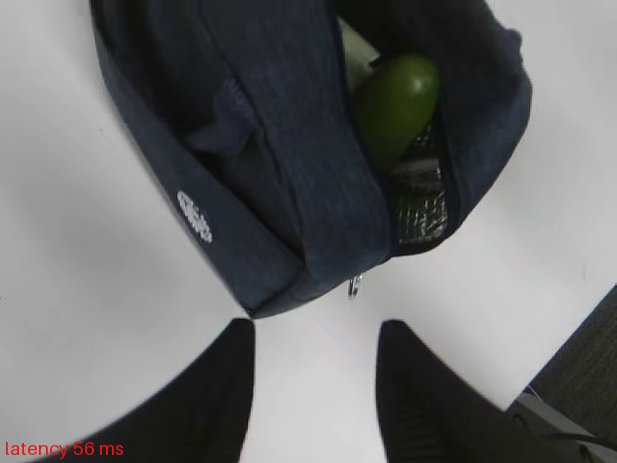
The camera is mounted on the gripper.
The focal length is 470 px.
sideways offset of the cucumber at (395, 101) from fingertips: 34 mm to the right.
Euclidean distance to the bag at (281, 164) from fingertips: 62 mm.
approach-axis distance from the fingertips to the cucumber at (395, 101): 110 mm.
